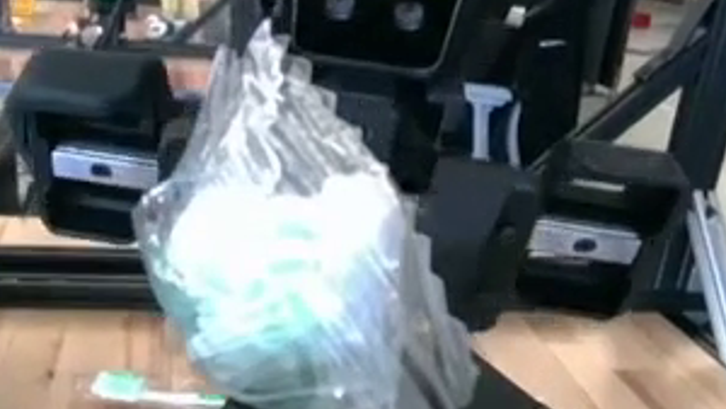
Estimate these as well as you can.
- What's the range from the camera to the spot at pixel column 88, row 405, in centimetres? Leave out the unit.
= 48.1
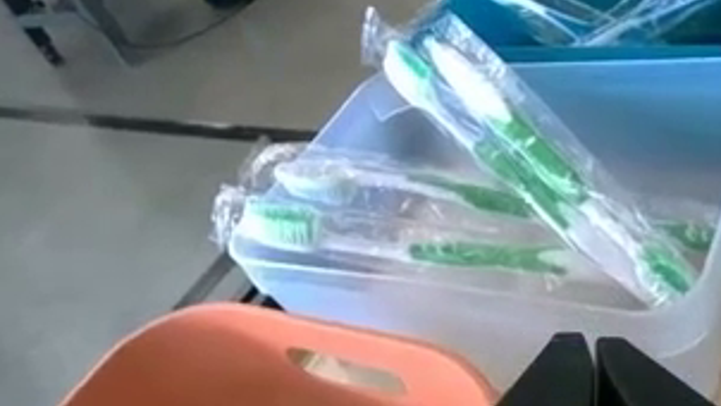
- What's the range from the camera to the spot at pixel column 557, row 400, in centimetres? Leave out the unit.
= 7.9
